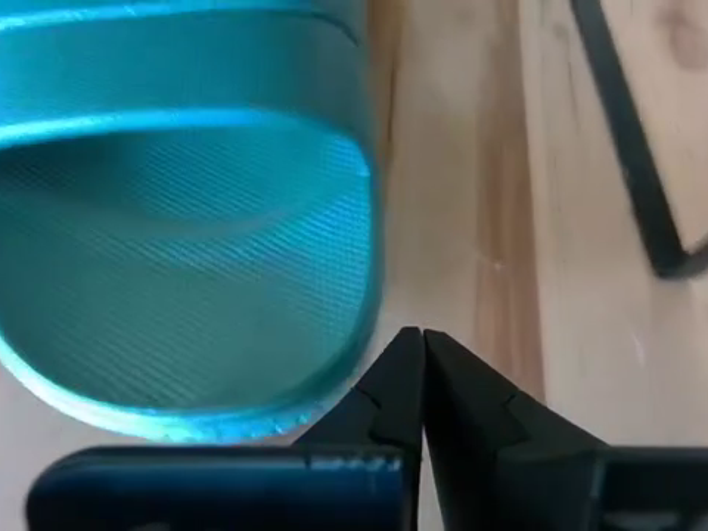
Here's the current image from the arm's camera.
**Question:** what is distance of pixel 372,210 to the camera
Reply in plain English.
**Answer:** Roughly 4.9 inches.

**Question:** Length of the straight line joining the green slide at 162,221 and pixel 474,410? Reply in plain English.
**Answer:** Roughly 3.7 inches.

**Question:** Measure pixel 559,282 to pixel 370,311, straight line. Reply in plain English.
**Answer:** Looks like 2.2 inches.

**Question:** How far is the green slide at 162,221 from where the picture was taken? Reply in plain English.
**Answer:** I'd say 4.9 inches.

**Question:** Between pixel 216,73 and pixel 559,282, what's closest to the camera? Reply in plain English.
**Answer:** Pixel 216,73 is nearer the lens.

**Question:** In this picture, how far from the camera is pixel 252,146? Reply in plain English.
**Answer:** Close to 5.2 inches.

